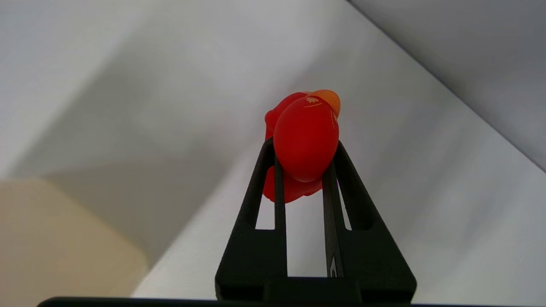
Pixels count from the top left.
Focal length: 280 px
**Kindly provide the distance between the point at x=436, y=123 and the duck @ x=303, y=144. In mm, please. Leave out the unit.**
177

**Need the closer of the duck @ x=303, y=144 and the point at x=35, y=68 to the camera.**
duck @ x=303, y=144

**What's the spatial distance between the point at x=125, y=136 and the point at x=190, y=33? In mm, please. Leave out the unit.**
87

**Find the depth of the point at x=4, y=164. In mm, please. Leave out the unit.**
173

**Can you measure the point at x=296, y=216 to the point at x=76, y=162? In mm, please. Leave out the unit.**
153

